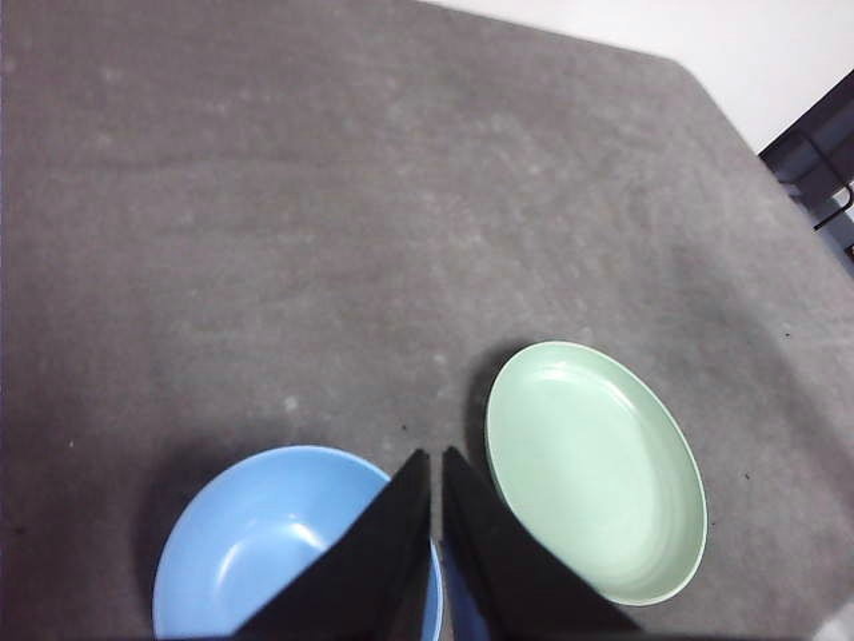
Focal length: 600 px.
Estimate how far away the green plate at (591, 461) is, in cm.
42.8
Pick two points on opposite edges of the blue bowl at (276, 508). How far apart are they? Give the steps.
Physical size ≈ 11.4 cm
Opposite edges: (154, 617), (341, 451)
Size in the image = √((341 − 154)² + (617 − 451)²) = 250 px
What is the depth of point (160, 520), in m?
0.321
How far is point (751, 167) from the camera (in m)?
0.980
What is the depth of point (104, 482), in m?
0.316
